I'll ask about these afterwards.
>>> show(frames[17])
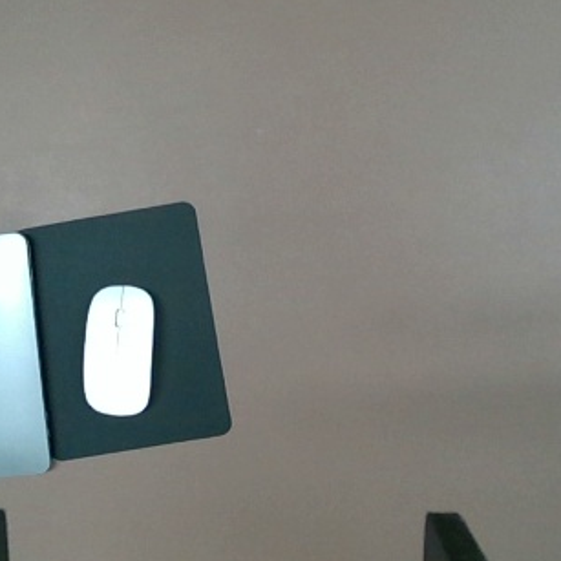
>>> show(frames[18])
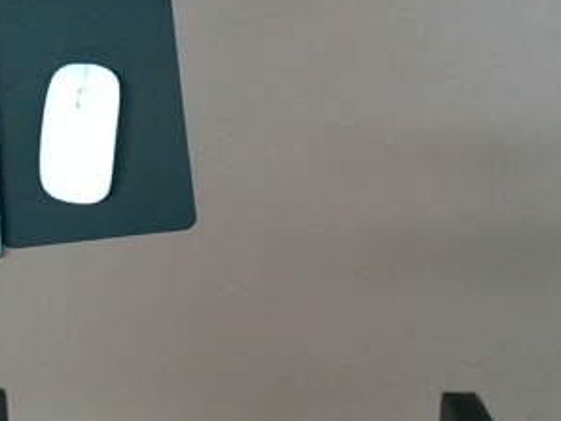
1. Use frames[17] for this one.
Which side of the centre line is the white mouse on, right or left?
Left
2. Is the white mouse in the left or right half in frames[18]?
Left
